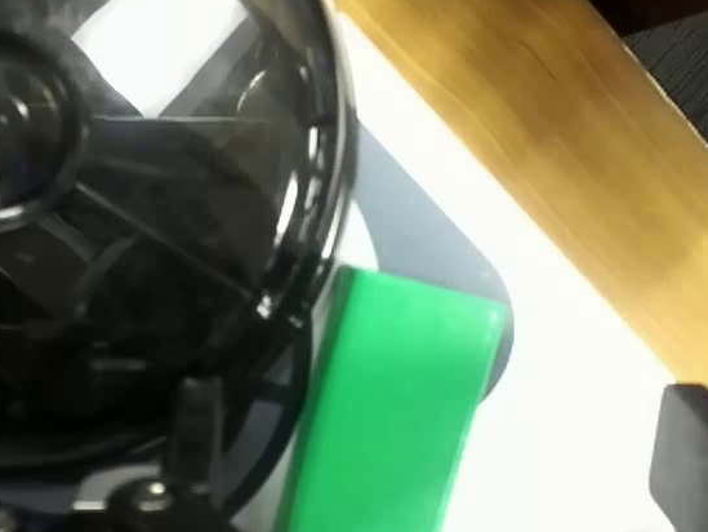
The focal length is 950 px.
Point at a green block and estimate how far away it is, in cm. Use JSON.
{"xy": [415, 335], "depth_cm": 16.7}
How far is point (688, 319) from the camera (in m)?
0.747
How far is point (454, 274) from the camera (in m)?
0.179
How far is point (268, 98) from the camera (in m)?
0.161
